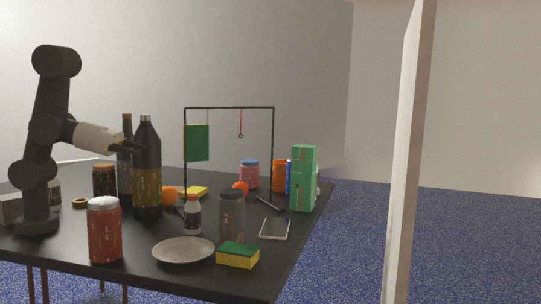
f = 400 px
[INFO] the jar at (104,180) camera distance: 1276 mm.
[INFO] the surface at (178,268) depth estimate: 893 mm.
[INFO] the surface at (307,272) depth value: 2808 mm.
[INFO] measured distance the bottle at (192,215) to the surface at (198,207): 28 mm.
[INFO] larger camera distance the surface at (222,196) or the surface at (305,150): The surface at (305,150).
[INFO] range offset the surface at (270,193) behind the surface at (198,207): 265 mm.
